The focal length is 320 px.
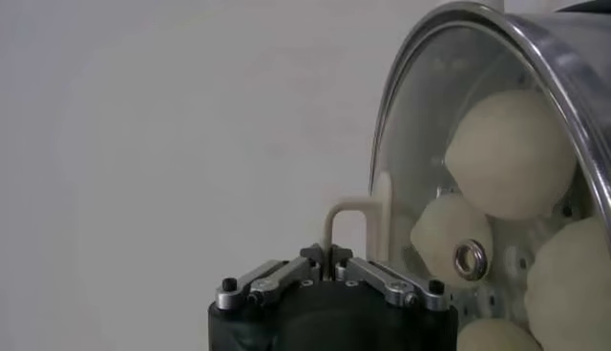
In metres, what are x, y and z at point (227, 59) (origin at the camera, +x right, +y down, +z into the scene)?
(-0.124, -0.193, 0.500)

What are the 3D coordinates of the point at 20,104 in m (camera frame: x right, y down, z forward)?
(-0.456, -0.122, 0.499)

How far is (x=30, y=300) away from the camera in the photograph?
1.587 ft

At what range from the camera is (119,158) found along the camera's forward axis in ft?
1.61

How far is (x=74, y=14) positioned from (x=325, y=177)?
482mm

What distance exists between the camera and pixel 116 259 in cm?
48.4

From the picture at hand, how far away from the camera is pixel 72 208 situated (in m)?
0.49

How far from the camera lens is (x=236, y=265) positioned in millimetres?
481

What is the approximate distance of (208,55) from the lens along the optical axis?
50.1 centimetres

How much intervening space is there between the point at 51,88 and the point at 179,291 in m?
0.38

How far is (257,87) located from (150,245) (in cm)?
29.7

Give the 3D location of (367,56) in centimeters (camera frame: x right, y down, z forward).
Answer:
(9.8, -19.9, 50.4)

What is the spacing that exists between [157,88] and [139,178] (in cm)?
14.6

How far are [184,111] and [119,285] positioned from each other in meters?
0.29

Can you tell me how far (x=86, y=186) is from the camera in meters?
0.49

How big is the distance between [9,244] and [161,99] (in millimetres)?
329

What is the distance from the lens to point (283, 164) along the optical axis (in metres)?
0.49

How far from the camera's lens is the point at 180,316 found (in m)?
0.48
